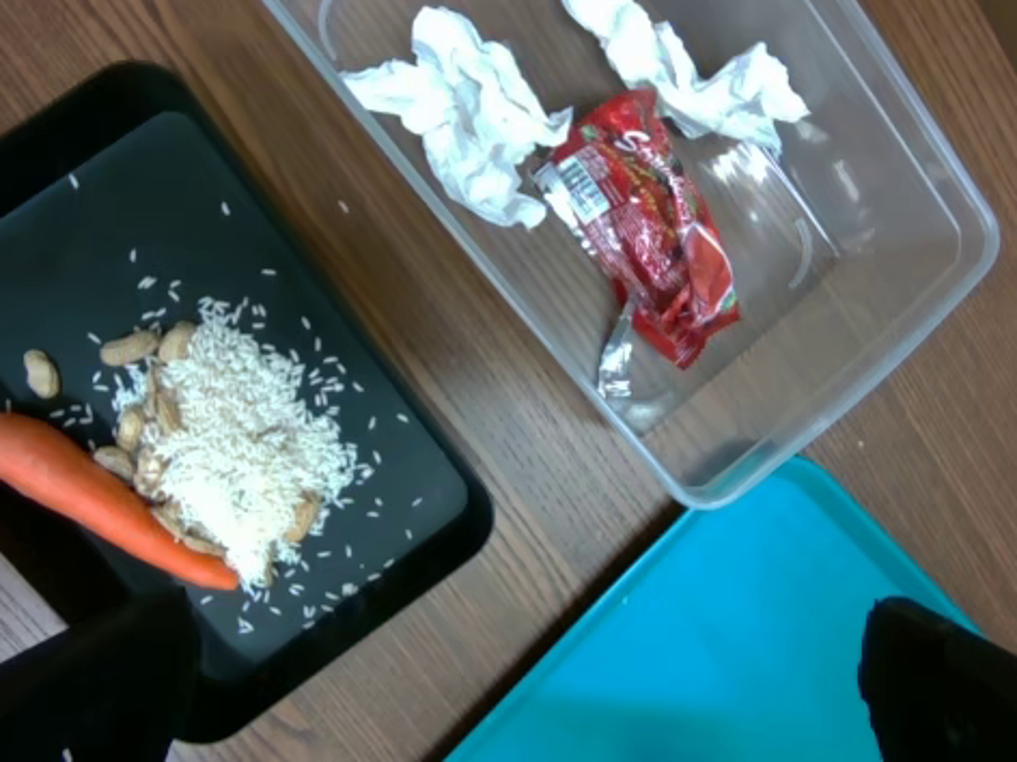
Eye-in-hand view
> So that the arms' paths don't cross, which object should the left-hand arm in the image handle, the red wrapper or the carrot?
the carrot
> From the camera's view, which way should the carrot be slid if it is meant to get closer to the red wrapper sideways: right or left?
right
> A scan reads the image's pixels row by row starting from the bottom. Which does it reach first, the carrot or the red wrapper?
the carrot
